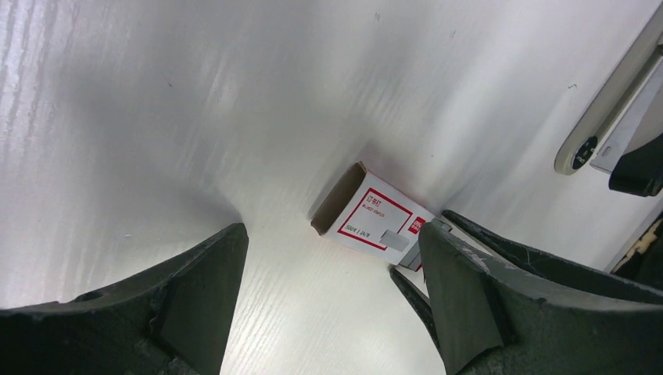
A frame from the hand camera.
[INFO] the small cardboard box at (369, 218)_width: 0.04 m
